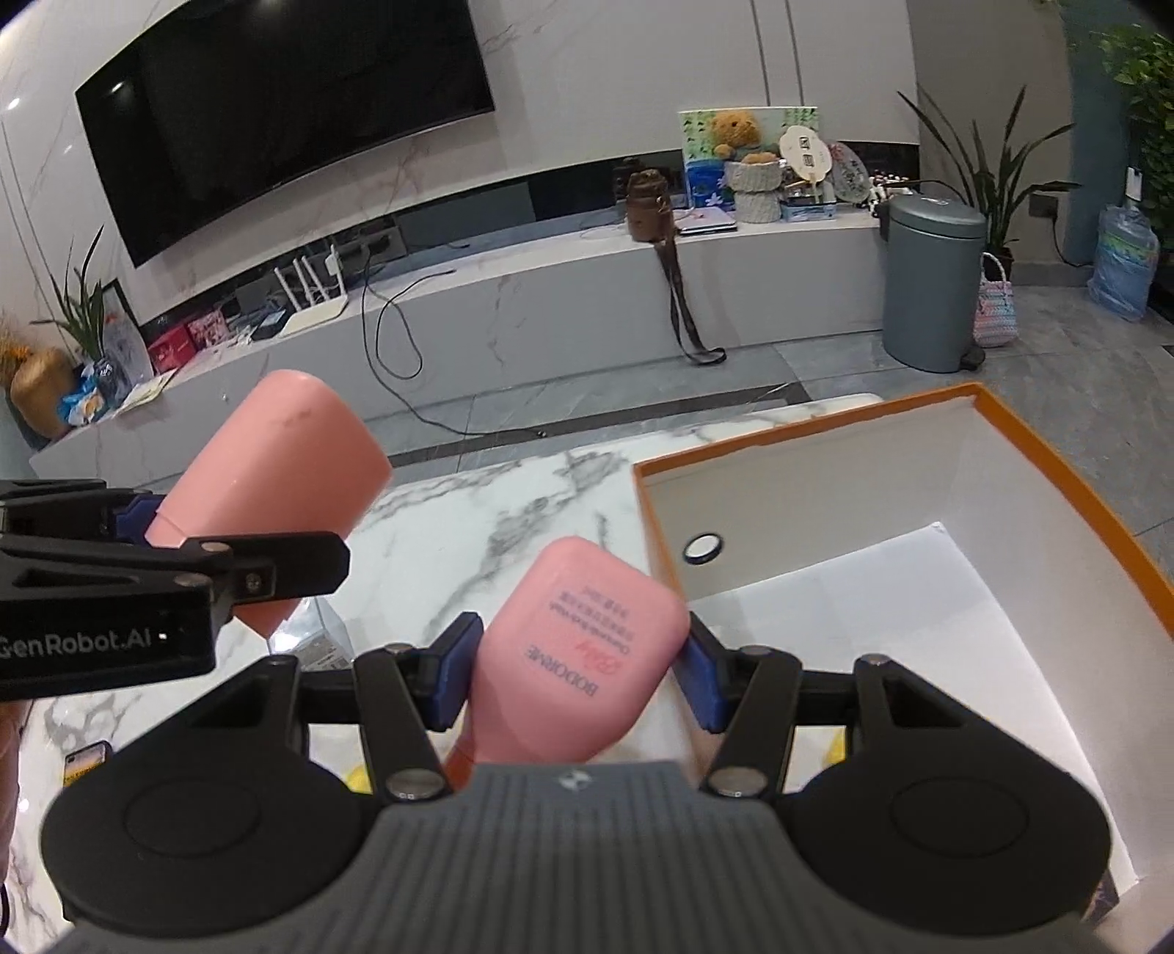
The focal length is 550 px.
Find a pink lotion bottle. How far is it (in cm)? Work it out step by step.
Location: (580, 646)
Edges: (482, 639), (630, 729)
Span in the image = √((630 − 482)² + (729 − 639)²) = 173 px
Real span ≈ 3.7 cm
Depth = focal length × real span ÷ span in the image = 550 × 3.7 ÷ 173 = 11.8 cm
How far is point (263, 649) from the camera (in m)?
0.361
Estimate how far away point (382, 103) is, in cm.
101.4
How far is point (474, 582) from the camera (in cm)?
37.4
